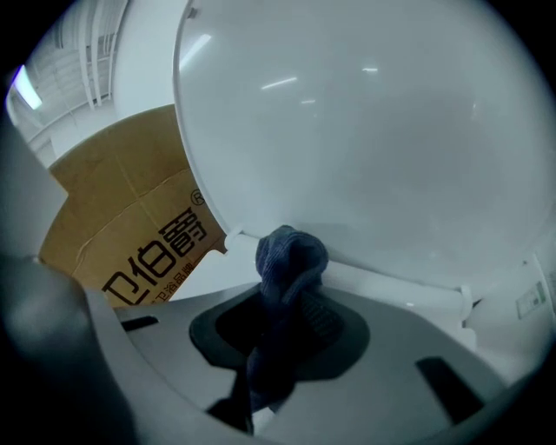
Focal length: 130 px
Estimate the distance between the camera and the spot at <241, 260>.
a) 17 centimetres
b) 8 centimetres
a
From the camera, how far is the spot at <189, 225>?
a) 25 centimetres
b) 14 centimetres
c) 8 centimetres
a
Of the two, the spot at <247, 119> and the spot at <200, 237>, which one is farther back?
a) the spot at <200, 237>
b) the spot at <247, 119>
a
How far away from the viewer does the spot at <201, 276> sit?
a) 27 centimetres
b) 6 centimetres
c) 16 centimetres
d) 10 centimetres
c
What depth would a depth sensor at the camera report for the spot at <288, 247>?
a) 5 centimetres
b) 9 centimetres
b
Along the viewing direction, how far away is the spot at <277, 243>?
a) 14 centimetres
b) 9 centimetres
b
